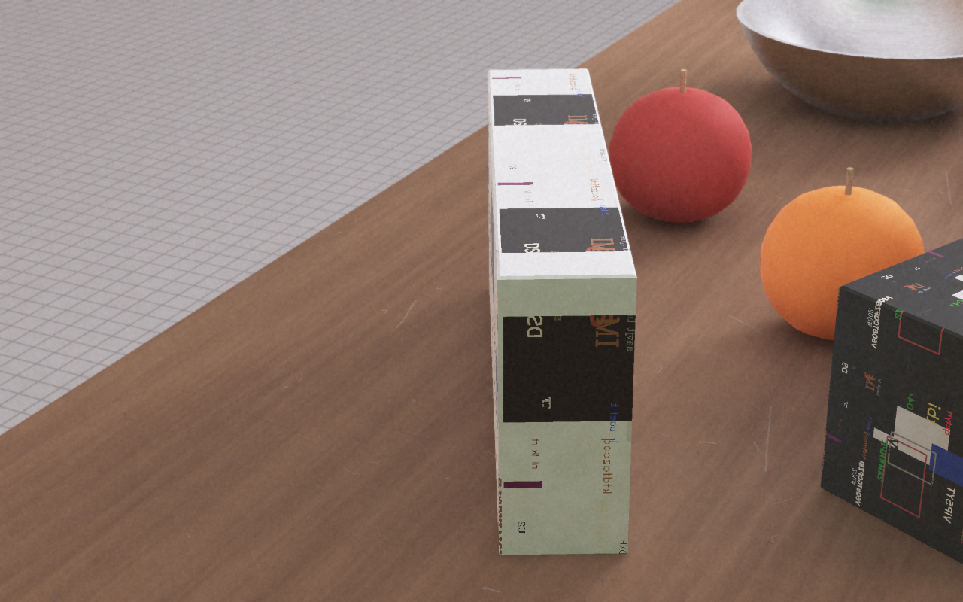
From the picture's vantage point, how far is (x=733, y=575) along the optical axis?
489 millimetres

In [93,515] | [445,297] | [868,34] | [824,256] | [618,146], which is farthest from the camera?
[868,34]

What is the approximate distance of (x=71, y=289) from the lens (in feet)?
7.265

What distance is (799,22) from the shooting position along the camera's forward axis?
3.061 ft

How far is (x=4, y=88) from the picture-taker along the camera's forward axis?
3027 mm

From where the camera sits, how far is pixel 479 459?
1.810ft

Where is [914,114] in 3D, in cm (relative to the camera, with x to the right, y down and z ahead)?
(22.3, -9.6, 84.3)

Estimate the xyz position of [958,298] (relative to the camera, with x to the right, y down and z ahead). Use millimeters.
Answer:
(143, -1, 492)

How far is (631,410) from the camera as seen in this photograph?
478 mm

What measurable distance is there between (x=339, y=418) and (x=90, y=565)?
113 millimetres

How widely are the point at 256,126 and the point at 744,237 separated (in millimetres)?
2174

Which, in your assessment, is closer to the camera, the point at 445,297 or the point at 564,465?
the point at 564,465

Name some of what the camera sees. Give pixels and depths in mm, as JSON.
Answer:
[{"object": "box", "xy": [558, 319], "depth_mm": 465}]

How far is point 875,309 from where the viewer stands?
49.2 cm

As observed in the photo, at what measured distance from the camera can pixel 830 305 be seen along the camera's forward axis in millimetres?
601

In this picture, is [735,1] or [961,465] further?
[735,1]

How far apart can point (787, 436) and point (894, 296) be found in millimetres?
87

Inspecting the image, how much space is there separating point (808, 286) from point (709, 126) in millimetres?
127
